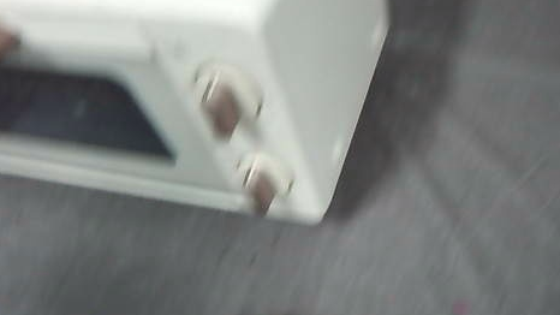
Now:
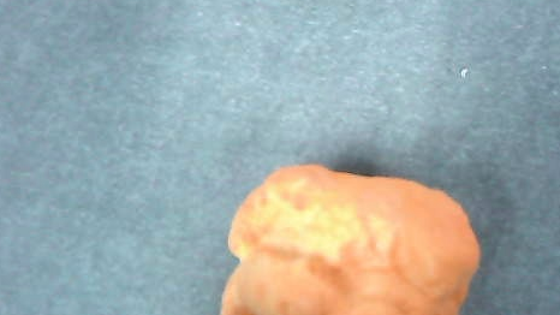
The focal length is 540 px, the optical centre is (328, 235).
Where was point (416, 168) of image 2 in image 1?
out of view
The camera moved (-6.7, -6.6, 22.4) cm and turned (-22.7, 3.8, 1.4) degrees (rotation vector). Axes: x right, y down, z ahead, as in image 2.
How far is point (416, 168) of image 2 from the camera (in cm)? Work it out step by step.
Same point in image 1: out of view, so can't triangulate
Estimated depth ≈ 15.0 cm
